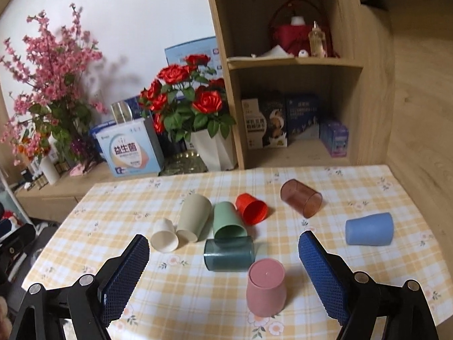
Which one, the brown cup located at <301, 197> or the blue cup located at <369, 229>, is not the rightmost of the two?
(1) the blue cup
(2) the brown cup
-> 2
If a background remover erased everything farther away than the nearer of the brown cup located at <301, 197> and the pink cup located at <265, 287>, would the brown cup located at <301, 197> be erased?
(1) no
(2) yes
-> 2
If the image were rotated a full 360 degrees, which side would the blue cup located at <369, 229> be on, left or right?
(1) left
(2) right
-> 2
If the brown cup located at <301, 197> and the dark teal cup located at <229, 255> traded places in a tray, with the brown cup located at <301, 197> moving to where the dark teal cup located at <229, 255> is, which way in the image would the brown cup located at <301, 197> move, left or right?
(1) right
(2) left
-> 2
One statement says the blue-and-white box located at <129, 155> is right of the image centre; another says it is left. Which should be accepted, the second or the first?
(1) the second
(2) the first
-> 1
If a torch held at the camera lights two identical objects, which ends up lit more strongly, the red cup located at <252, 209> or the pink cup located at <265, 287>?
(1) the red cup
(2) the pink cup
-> 2
